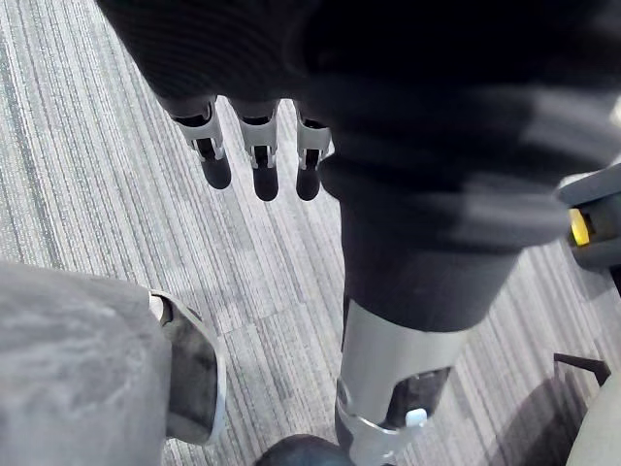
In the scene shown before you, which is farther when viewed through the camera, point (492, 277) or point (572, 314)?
point (572, 314)

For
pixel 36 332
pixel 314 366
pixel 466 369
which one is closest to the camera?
pixel 36 332

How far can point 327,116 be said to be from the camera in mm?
65

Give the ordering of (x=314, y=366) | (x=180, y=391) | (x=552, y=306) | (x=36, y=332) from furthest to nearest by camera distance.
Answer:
(x=552, y=306) > (x=314, y=366) > (x=180, y=391) > (x=36, y=332)

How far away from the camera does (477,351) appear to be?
0.640 metres

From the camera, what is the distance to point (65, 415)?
68mm

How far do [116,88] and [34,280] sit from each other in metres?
0.431

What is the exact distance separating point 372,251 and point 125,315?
0.245ft

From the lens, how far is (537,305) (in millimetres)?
796

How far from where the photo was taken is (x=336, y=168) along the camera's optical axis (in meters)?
0.070

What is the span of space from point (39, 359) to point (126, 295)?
2.8cm

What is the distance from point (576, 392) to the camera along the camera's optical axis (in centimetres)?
79.7

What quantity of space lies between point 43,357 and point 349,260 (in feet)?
0.253

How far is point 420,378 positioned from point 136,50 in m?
0.110

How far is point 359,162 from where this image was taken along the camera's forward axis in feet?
0.209

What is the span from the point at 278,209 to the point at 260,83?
1.337ft

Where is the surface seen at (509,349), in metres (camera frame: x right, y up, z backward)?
(0.454, -0.254, -0.698)

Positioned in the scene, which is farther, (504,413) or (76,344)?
(504,413)

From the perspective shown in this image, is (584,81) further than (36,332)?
No

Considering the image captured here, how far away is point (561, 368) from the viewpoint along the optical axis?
783mm

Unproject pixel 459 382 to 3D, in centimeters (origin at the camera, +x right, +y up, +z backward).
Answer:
(28.3, -28.3, -59.1)

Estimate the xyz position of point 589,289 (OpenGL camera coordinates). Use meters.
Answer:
(0.912, -0.161, -0.986)

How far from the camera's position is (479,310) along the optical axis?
0.075 metres
